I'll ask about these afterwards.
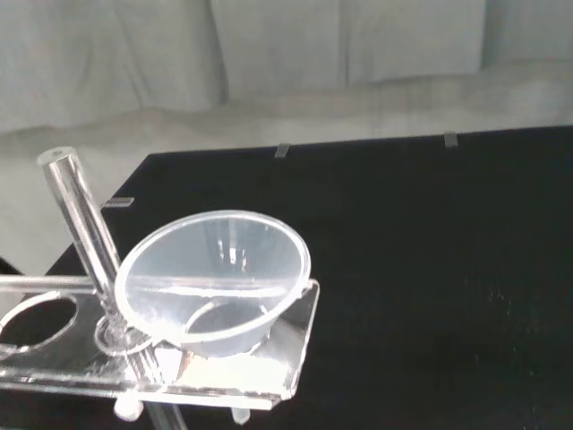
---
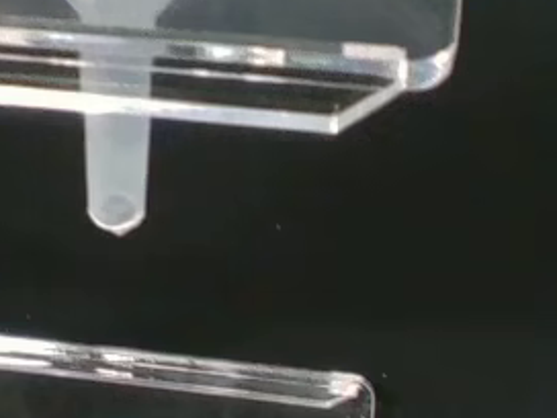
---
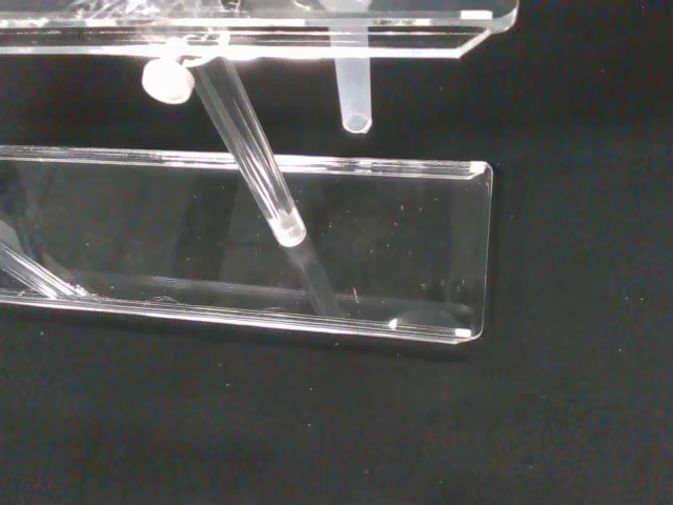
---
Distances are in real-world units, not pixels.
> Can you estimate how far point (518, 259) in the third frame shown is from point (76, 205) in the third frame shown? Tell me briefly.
Approximately 24.4 cm.
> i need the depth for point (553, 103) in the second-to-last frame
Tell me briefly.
Estimated at 40.8 cm.
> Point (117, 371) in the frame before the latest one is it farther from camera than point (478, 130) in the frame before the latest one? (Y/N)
N.
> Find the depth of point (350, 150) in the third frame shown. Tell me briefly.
Looks like 35.5 cm.
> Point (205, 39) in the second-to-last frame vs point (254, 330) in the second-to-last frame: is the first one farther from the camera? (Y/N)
N.
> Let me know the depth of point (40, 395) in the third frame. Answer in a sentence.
The depth is 31.8 cm.
